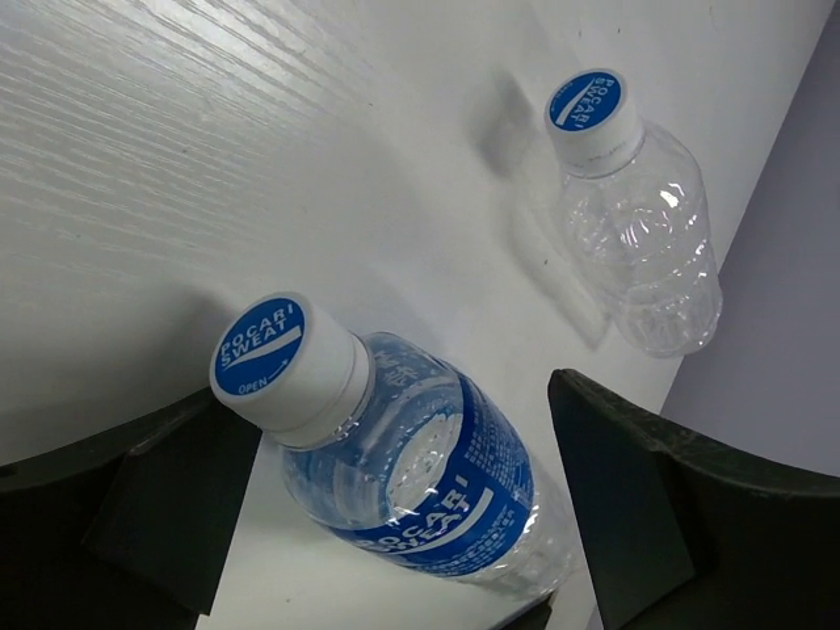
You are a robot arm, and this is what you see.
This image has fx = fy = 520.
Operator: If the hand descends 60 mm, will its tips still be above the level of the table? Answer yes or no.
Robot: no
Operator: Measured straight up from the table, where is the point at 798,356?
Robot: 93 mm
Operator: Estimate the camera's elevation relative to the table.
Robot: 122 mm
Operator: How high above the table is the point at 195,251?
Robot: 0 mm
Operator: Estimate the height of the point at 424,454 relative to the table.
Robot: 56 mm
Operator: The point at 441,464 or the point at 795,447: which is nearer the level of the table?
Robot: the point at 441,464
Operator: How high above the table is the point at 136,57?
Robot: 0 mm
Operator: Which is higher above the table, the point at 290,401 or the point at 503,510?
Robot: the point at 503,510
